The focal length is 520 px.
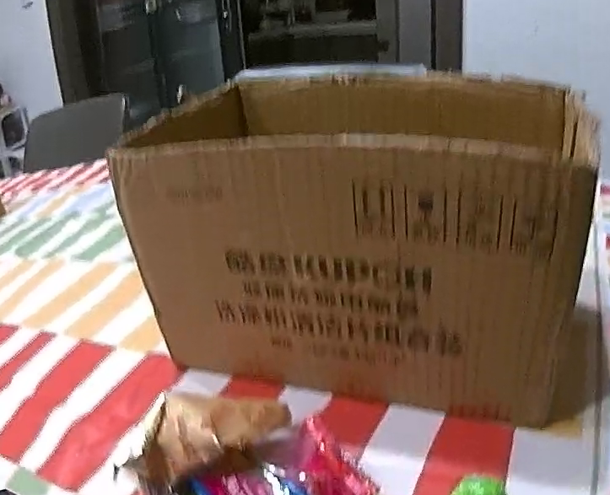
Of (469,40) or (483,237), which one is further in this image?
(469,40)

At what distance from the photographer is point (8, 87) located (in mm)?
2078

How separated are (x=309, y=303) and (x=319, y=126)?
0.156 metres

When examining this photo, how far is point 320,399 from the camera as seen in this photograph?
28.5 centimetres

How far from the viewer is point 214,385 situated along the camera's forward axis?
0.310 meters

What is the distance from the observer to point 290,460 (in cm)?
20.8

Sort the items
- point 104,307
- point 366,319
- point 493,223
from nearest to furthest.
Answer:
point 493,223
point 366,319
point 104,307

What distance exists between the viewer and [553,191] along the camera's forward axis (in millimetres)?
176

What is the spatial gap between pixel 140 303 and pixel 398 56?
1.432 metres

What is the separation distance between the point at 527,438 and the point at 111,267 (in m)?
0.404

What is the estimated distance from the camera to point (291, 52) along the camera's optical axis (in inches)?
141.51

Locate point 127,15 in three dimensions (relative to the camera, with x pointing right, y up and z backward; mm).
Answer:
(-701, 938, -1810)

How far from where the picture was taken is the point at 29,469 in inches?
10.51

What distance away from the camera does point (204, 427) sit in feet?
0.677

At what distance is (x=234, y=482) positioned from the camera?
208 mm

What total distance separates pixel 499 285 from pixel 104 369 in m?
0.270

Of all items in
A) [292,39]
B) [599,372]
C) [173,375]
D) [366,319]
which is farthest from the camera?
[292,39]

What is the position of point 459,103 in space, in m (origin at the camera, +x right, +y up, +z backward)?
(0.092, 0.096, -0.315)

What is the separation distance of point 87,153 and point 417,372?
921 mm

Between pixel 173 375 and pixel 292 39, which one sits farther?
pixel 292 39

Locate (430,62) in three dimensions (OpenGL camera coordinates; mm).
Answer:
(331, 551, -1419)

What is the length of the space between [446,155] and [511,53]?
4.019 feet

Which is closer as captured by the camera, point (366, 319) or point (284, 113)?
point (366, 319)
